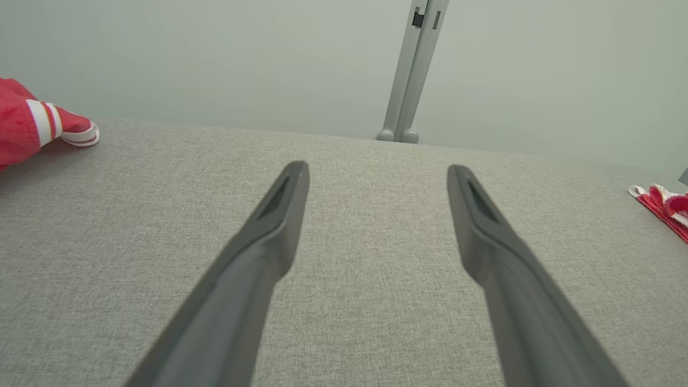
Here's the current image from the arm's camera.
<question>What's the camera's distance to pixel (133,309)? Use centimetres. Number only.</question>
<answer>20.3</answer>
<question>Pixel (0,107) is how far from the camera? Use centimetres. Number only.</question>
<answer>23.3</answer>
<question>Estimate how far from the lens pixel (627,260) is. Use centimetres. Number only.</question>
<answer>30.2</answer>
